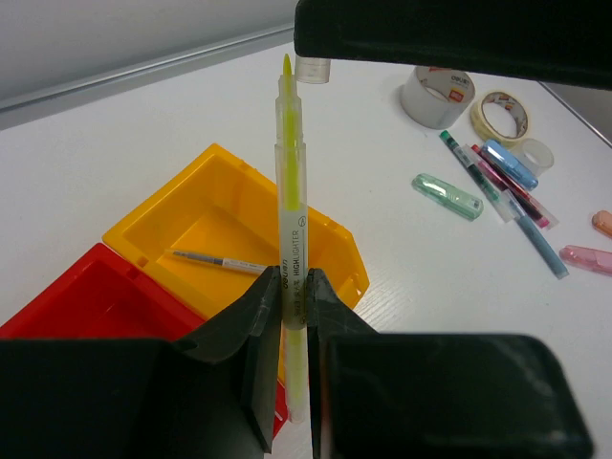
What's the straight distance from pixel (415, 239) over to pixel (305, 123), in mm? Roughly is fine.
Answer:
186 millimeters
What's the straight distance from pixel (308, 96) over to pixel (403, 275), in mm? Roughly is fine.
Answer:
250 millimeters
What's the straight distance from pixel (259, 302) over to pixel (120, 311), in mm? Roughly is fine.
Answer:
246 millimeters
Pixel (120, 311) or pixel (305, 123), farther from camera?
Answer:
pixel (305, 123)
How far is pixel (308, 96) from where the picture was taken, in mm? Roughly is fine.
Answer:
466 millimeters
